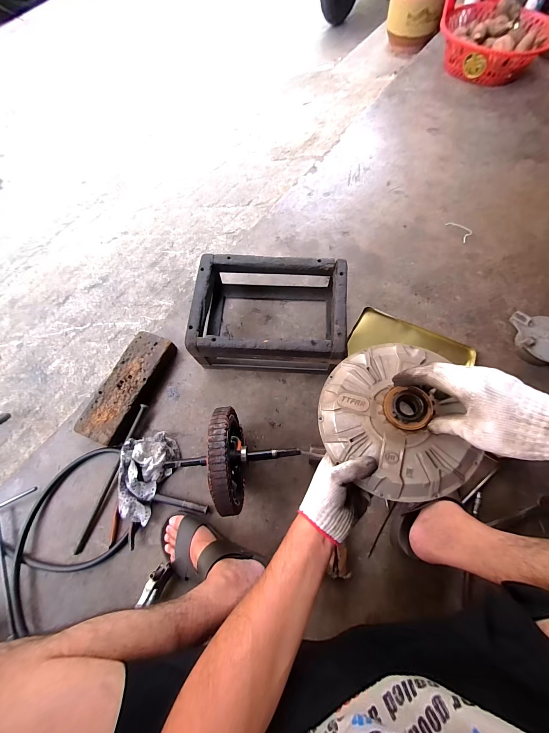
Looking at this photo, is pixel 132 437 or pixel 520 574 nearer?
pixel 520 574

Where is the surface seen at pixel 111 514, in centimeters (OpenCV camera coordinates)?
(-36.3, 32.9, 62.7)

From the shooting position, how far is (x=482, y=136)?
3.448ft

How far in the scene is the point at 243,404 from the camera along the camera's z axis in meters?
0.711

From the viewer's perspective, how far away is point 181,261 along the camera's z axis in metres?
0.929

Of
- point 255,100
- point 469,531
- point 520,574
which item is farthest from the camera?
point 255,100

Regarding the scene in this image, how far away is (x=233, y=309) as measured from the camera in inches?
31.77

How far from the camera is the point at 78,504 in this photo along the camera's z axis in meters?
0.646

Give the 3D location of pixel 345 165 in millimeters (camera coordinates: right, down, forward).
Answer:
(257, -730, 1021)

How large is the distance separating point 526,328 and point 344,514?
2.305 ft

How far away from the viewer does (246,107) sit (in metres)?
1.447

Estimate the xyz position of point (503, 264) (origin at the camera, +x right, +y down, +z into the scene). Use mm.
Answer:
(679, -302, 835)

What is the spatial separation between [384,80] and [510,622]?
5.874ft

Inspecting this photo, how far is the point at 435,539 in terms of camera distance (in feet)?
1.647

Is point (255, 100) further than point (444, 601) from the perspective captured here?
Yes

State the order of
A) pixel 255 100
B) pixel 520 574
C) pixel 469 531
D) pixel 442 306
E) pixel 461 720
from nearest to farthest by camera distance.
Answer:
pixel 461 720
pixel 520 574
pixel 469 531
pixel 442 306
pixel 255 100

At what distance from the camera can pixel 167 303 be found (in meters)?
0.854

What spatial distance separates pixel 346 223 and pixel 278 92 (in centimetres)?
109.2

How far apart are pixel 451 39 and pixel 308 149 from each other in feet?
2.465

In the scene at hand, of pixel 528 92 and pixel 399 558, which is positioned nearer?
pixel 399 558

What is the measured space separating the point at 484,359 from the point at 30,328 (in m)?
1.339

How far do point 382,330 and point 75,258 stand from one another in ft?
3.602

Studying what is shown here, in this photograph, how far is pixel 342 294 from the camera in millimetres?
637
